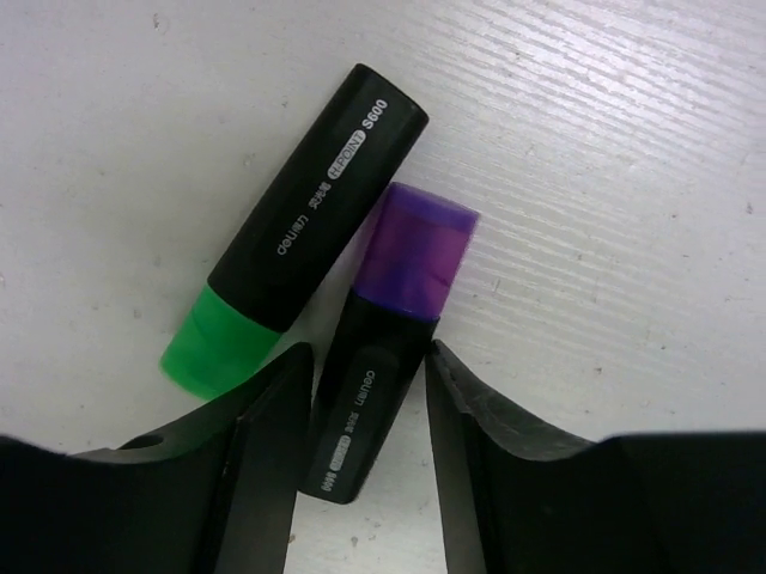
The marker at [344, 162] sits 5.9 cm from the gripper's fingertips.
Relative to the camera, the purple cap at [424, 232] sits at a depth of 12.1 cm.
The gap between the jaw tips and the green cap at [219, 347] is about 4.5 cm.
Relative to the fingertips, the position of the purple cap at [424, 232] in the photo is higher.
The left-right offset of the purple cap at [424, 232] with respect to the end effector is 1.5 cm to the right.
